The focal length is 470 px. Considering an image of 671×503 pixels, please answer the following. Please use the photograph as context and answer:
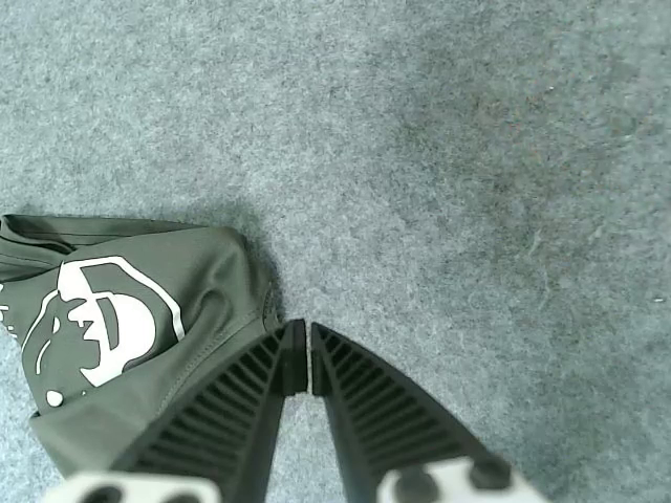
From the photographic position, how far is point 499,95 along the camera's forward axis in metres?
0.266

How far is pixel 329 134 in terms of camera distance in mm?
283

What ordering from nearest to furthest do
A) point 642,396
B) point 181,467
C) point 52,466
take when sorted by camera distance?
point 181,467 → point 642,396 → point 52,466

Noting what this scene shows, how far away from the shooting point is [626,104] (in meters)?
0.255

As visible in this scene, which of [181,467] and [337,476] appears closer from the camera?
[181,467]

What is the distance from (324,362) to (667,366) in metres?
0.228

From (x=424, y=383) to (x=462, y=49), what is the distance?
0.192m

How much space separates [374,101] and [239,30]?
96 mm

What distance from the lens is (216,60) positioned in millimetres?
295

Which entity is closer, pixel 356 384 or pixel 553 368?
pixel 356 384

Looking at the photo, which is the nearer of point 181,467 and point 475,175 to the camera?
point 181,467

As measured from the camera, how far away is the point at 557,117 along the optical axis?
0.856 feet

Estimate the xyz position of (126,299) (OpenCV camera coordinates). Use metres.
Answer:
(-0.114, 0.025, 0.261)

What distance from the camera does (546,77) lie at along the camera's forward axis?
0.262 m

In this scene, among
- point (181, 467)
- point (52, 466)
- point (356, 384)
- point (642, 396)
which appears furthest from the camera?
point (52, 466)

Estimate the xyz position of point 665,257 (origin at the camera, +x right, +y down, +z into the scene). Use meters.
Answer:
(0.176, 0.002, 0.252)

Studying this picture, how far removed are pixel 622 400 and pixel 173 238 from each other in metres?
0.262

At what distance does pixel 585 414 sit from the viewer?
259mm

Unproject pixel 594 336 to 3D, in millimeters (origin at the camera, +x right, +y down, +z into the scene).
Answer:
(142, 46, 258)

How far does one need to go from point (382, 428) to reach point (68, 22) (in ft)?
1.121

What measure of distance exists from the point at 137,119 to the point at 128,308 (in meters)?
0.124

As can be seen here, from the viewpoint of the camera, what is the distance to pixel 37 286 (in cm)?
30.0

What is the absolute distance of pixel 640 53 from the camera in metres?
0.254
